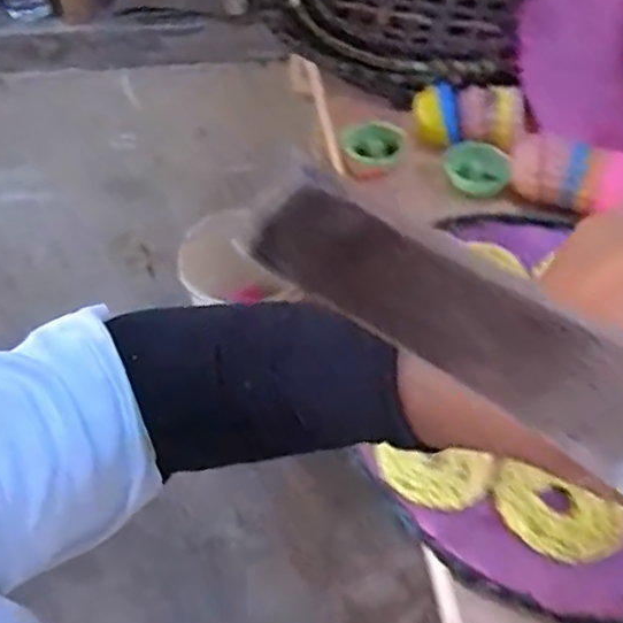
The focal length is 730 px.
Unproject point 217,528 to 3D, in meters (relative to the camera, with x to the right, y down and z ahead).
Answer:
(-0.184, 0.419, 1.447)

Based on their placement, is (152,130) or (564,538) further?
(152,130)

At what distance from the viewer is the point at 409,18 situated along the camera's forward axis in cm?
86.0

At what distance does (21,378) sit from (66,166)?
1.08 m

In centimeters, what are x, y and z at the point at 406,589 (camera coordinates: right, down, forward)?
(16.8, 49.8, 138.0)

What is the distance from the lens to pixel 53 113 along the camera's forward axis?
124.0cm

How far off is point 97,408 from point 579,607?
0.33 m

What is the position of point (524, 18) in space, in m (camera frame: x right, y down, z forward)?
(0.234, -0.322, 0.807)

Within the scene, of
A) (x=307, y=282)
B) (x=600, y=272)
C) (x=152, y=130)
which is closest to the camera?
(x=307, y=282)

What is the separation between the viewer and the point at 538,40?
2.643 ft

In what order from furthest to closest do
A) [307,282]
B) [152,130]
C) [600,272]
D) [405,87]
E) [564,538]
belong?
[152,130]
[405,87]
[564,538]
[600,272]
[307,282]

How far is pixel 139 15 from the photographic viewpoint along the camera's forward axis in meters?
1.18

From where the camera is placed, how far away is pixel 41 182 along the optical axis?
4.357 feet

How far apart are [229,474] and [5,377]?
1.20 m

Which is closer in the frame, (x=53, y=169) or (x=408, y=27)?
(x=408, y=27)

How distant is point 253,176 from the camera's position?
1.29 meters

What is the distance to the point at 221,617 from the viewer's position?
1.36 meters

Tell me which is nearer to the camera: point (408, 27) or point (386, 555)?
point (408, 27)

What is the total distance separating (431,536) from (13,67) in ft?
3.43

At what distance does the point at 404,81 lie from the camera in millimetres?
824

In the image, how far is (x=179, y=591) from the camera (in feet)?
4.51

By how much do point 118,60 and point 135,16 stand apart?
0.266 feet

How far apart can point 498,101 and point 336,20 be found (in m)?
0.26
